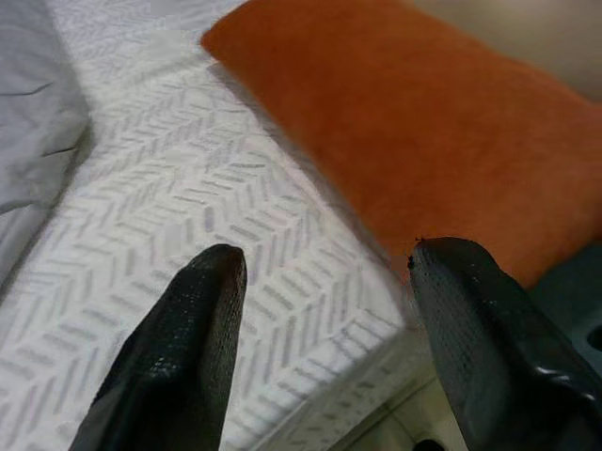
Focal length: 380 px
[INFO] further back: the spot at pixel <496, 227> or the spot at pixel <225, 188>: The spot at pixel <225, 188>.
[INFO] the spot at pixel <535, 168> → the spot at pixel <496, 227> length: 0.058 m.
[INFO] the spot at pixel <535, 168> range from camera: 0.276 m.
[INFO] more remote of the spot at pixel <466, 258> and the spot at pixel <407, 220>: The spot at pixel <407, 220>.
[INFO] the spot at pixel <145, 264> z distance from camera: 0.344 m.
[INFO] depth reading for the spot at pixel <388, 79>: 0.343 m.
[INFO] the spot at pixel <225, 188> to the spot at pixel <466, 258> straight line: 0.345 m.
